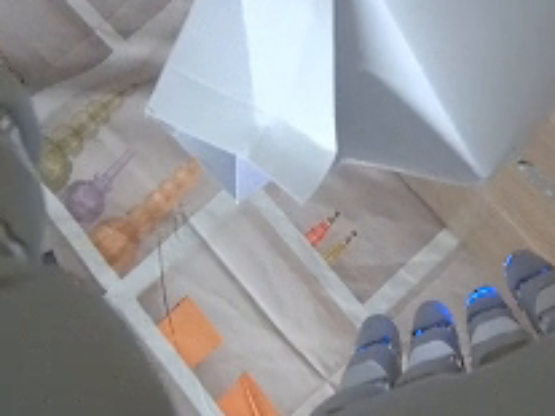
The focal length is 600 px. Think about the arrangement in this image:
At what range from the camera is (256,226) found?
0.614m

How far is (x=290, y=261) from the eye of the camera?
597 mm

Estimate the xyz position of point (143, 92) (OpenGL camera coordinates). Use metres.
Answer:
(-0.132, 0.110, -0.675)

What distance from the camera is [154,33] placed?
710 millimetres

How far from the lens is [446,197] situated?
0.506m

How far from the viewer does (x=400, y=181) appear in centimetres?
59.1

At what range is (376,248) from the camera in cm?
58.0

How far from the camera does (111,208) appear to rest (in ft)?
2.155

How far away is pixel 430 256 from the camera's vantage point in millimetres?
566

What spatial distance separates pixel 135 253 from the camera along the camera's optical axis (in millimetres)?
636
